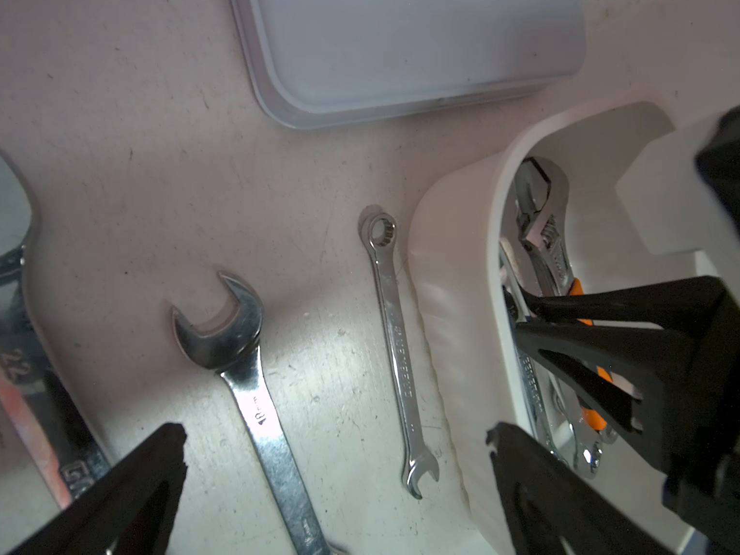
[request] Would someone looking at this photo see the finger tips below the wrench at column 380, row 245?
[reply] yes
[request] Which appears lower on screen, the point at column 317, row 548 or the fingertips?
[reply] the point at column 317, row 548
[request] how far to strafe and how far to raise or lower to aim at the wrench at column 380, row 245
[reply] 2.3 cm right, 1.9 cm up
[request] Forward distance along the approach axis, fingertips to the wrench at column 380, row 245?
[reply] 9.0 cm
